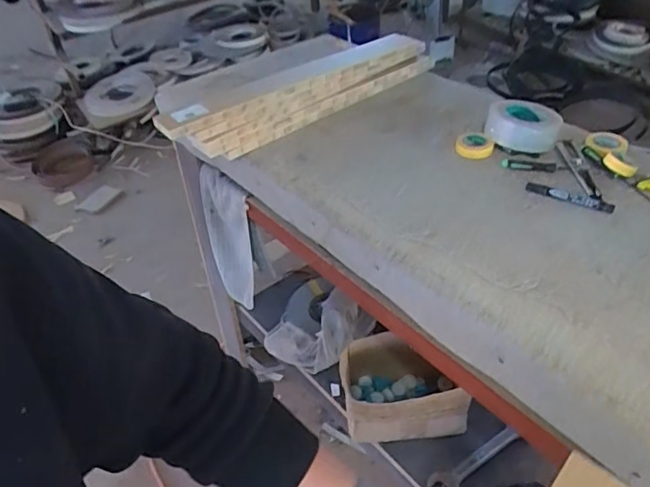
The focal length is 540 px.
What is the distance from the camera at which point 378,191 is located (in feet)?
2.894

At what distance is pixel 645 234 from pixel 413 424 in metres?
0.622

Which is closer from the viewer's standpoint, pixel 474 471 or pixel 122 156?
pixel 474 471

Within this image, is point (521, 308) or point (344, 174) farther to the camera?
point (344, 174)

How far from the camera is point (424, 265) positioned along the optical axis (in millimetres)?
755

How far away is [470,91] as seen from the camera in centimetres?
101.8

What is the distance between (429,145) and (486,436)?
0.649 m

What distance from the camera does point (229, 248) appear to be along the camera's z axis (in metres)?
1.291

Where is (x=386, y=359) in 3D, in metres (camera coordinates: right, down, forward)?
(0.143, 0.268, 1.248)

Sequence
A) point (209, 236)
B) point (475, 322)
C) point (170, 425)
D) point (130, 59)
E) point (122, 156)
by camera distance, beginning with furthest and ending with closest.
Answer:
point (122, 156), point (130, 59), point (209, 236), point (475, 322), point (170, 425)

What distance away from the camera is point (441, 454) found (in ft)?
3.845

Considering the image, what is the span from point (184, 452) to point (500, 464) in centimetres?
91.2

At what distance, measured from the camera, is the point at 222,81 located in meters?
1.096

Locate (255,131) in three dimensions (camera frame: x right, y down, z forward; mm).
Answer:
(-126, -203, 975)

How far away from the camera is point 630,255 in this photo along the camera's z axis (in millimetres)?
732

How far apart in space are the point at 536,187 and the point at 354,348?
1.824 feet

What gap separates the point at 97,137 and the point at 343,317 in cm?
158.8

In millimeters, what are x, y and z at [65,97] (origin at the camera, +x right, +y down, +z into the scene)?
(-1178, -662, 2453)

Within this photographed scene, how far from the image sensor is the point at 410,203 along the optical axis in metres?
0.858

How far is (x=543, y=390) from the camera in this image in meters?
0.653

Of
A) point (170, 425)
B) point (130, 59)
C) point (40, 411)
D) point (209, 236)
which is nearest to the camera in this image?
point (40, 411)

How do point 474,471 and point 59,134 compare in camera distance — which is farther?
point 59,134

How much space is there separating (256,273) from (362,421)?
21.48 inches
